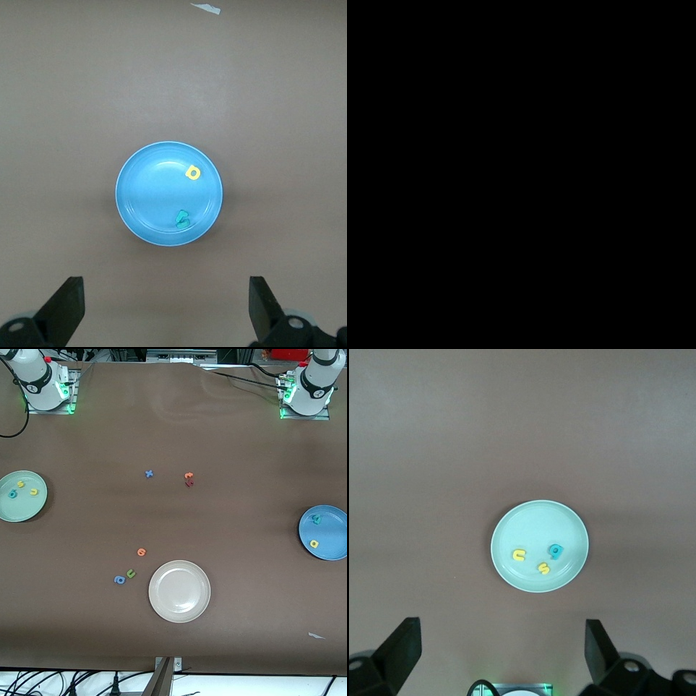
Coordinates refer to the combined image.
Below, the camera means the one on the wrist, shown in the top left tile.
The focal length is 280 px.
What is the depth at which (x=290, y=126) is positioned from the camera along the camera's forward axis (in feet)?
1.71

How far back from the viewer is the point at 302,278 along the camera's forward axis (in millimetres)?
555

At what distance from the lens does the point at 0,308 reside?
1.895ft

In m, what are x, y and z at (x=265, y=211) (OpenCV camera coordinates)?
(0.181, 0.075, 0.541)

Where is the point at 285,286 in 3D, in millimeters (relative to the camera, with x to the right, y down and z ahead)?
(228, 231, 558)

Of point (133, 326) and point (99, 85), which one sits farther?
point (133, 326)

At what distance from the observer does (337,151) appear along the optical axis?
0.52m

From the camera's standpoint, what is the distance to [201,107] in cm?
52.1

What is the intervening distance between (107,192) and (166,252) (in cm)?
16.5

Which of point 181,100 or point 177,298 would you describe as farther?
point 177,298

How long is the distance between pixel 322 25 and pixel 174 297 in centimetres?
59.1

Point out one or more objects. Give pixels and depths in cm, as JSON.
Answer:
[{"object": "blue plate", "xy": [157, 196], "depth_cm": 53.9}]

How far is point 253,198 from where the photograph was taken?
0.54 metres

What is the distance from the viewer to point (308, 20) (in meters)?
0.50

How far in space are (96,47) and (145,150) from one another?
0.21 meters

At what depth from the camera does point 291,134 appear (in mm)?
523

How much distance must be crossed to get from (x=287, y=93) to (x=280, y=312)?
0.48 metres
